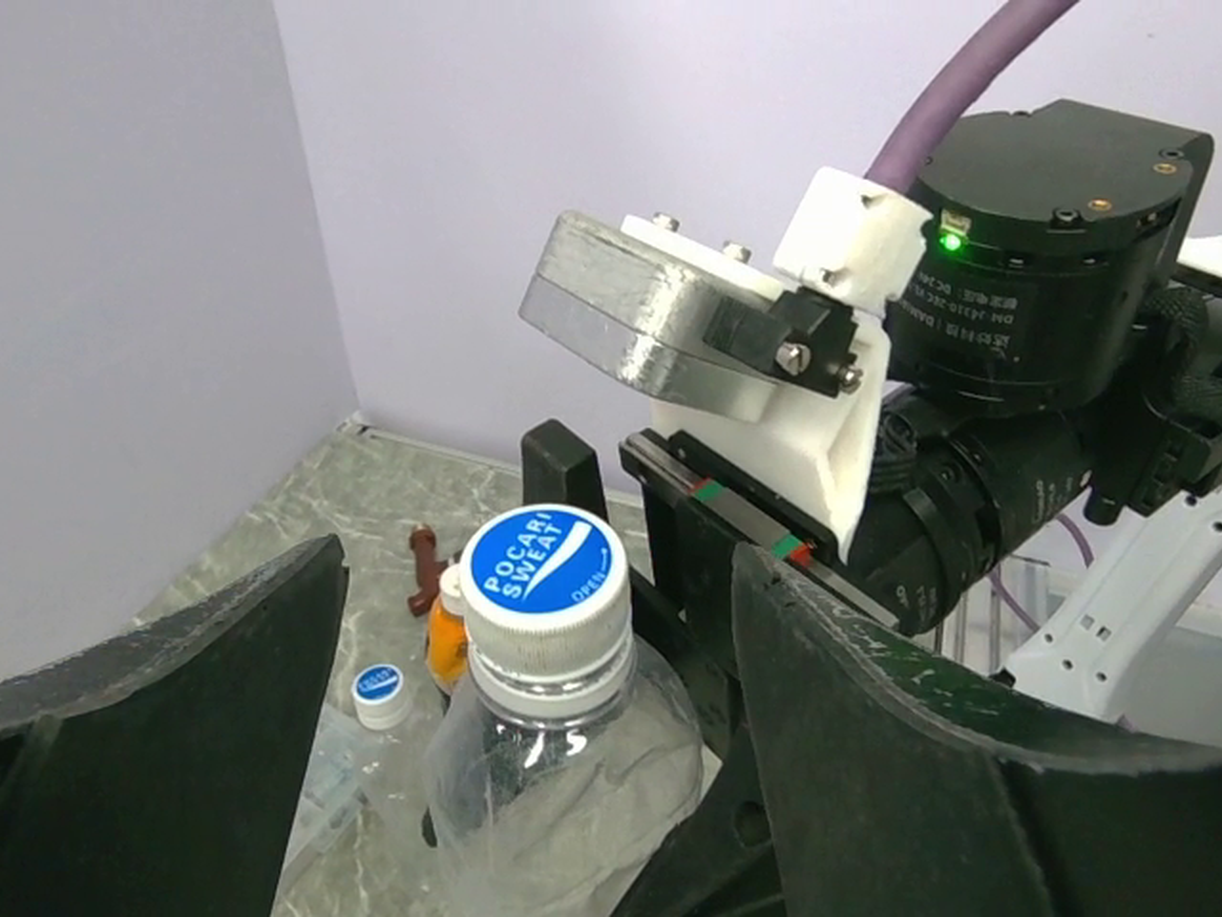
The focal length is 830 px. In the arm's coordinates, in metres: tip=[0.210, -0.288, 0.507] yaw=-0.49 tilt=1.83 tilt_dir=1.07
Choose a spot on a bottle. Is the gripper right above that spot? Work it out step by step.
Bottle: pixel (564, 755)
Where the gripper would land: (536, 560)
Offset right in the picture ≈ 0.004 m
Offset up in the picture ≈ -0.017 m
Picture right, in the arm's axes = (cos(yaw), sin(yaw)) = (cos(-0.49), sin(-0.49)) = (0.882, -0.471)
Picture up, in the arm's axes = (-sin(yaw), cos(yaw)) = (0.471, 0.882)
Move = offset right · picture right + offset up · picture up = 0.004 · (0.882, -0.471) + (-0.017) · (0.471, 0.882) = (-0.004, -0.017) m
New position = tip + move = (0.210, -0.288) + (-0.004, -0.017) = (0.206, -0.305) m
Length of the move = √((-0.004)² + (-0.017)²) = 0.017 m
Lined up (within 0.02 m)? 0.017 < 0.02, so yes
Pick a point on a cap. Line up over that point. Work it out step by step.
Cap: pixel (384, 702)
Where the gripper would land: (536, 560)
Offset right in the picture ≈ -0.107 m
Offset up in the picture ≈ 0.183 m (measured parallel to the ground, though from here the point appears below the landing spot)
Picture right, in the arm's axes = (cos(yaw), sin(yaw)) = (cos(-0.49), sin(-0.49)) = (0.882, -0.471)
Picture up, in the arm's axes = (-sin(yaw), cos(yaw)) = (0.471, 0.882)
Move = offset right · picture right + offset up · picture up = -0.107 · (0.882, -0.471) + 0.183 · (0.471, 0.882) = (-0.008, 0.212) m
New position = tip + move = (0.210, -0.288) + (-0.008, 0.212) = (0.202, -0.076) m
Length of the move = √((-0.008)² + 0.212²) = 0.212 m
Lined up before moving (within 0.02 m)? 0.212 ≥ 0.02, so no
